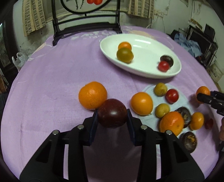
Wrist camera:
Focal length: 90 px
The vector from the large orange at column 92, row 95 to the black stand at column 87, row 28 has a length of 43.1cm.
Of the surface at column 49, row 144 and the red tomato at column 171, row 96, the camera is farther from the red tomato at column 171, row 96.
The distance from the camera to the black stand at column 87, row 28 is 36.3cm.
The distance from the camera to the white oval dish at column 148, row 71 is 14.6cm.
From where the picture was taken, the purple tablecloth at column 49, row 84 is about 16.1cm away.
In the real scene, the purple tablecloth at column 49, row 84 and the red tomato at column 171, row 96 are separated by 26.4cm, point to point.
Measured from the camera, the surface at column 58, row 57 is 22.6cm away.
